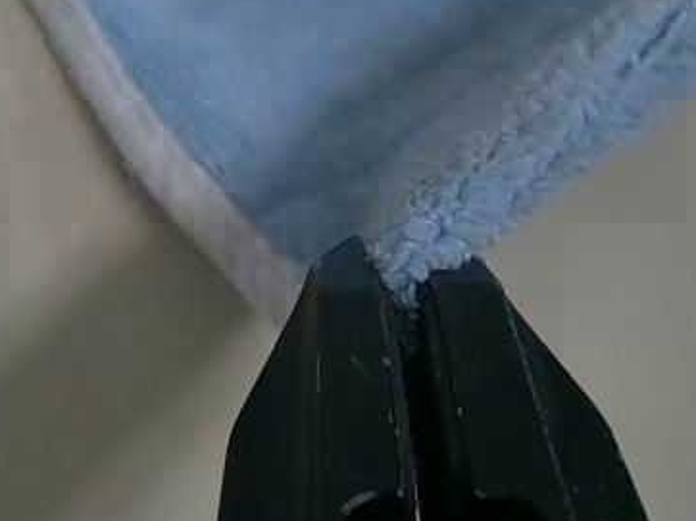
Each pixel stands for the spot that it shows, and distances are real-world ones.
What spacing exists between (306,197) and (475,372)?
2.41 inches

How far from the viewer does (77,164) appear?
0.138 m

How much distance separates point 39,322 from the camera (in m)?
0.131

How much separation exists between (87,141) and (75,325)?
0.034 meters

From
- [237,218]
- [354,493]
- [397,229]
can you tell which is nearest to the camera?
[354,493]

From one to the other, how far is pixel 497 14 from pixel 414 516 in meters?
0.107

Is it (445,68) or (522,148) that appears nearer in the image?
(522,148)

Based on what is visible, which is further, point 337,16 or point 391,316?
point 337,16

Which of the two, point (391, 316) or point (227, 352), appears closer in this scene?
point (391, 316)

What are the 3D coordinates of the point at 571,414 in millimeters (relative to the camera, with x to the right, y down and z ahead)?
(20, 13, 69)

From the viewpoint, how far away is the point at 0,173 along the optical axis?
137 millimetres

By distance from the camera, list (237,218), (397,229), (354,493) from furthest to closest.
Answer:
(237,218) > (397,229) > (354,493)

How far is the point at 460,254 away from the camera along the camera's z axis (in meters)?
0.081

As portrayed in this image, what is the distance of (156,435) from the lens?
0.128 m

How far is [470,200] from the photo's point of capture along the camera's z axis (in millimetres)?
83

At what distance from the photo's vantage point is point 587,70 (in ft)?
0.266

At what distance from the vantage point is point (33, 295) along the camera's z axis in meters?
0.132

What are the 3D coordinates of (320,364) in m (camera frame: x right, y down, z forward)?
(-0.003, 0.009, 0.070)

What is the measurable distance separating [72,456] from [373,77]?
84 millimetres

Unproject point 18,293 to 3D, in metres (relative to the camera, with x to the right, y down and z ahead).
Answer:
(-0.058, 0.006, 0.132)

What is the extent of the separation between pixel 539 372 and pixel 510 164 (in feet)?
0.077

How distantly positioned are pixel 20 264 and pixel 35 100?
0.032 metres

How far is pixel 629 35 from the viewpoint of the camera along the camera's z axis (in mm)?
81
